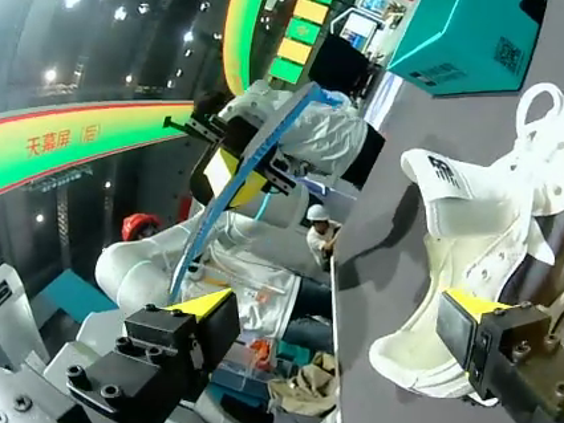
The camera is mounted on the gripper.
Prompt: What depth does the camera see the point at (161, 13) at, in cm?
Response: 449.8

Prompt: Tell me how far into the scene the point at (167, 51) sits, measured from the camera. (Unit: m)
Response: 5.435

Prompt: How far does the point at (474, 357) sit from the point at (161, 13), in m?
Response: 6.666

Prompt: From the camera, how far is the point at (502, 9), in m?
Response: 0.215

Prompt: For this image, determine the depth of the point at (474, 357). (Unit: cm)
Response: 6.6

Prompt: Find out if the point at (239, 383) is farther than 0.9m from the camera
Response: Yes.

